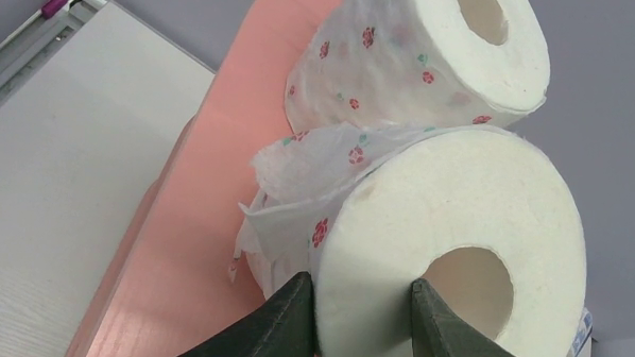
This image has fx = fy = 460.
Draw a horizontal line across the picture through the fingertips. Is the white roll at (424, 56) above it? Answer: Yes
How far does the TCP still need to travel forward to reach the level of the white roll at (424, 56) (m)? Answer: 0.104 m
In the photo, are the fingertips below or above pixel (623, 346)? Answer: Above
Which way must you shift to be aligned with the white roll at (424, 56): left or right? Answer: Right
